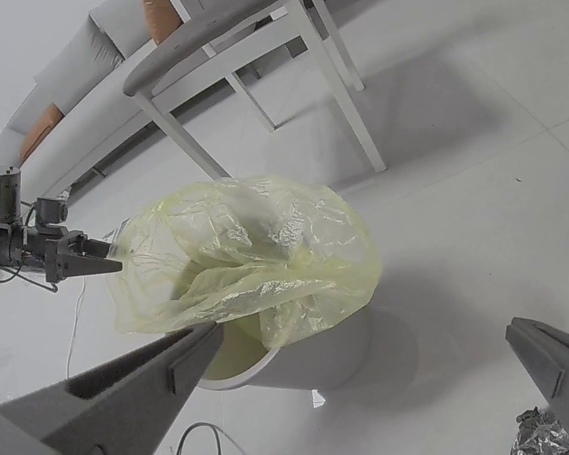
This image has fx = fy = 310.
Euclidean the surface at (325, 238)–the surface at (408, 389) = 30.0 cm
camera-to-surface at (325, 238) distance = 28.6 cm
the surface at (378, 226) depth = 58.9 cm
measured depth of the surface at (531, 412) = 27.8 cm
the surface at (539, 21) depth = 57.7 cm
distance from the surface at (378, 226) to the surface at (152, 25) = 118.3 cm
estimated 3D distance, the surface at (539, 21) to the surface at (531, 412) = 102.5 cm
